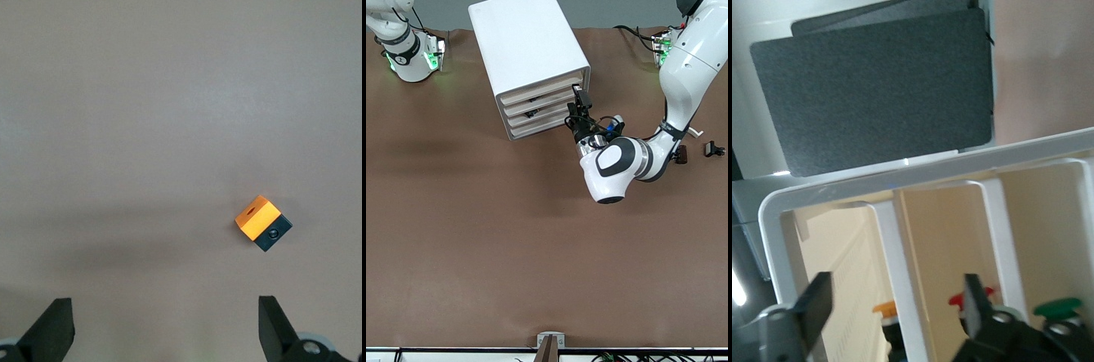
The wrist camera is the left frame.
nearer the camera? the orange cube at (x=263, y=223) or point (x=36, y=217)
orange cube at (x=263, y=223)
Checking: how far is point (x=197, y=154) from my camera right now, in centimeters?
62.5
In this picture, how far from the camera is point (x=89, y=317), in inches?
26.4
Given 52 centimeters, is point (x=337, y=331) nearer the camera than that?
No
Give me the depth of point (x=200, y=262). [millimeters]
651
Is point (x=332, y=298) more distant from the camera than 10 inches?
Yes
